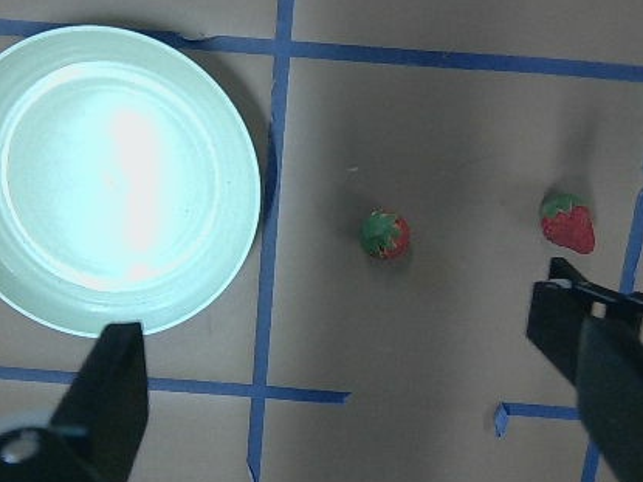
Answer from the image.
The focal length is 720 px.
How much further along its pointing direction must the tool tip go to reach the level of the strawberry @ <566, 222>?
27.7 cm.
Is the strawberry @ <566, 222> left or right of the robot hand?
Right.
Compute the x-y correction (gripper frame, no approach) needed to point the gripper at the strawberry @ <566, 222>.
Right 13.8 cm, down 5.3 cm.
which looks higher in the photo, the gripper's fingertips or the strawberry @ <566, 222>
The strawberry @ <566, 222>.
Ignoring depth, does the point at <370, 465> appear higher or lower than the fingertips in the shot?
Lower.
